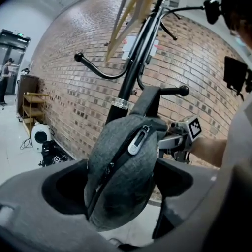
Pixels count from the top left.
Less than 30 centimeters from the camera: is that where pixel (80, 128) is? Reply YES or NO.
NO
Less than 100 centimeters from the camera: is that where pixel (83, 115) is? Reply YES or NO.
YES
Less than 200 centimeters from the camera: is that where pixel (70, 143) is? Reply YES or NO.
YES
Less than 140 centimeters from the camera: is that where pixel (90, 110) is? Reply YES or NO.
YES
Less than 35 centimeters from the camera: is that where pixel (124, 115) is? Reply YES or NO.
YES
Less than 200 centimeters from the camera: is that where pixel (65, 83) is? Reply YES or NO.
YES
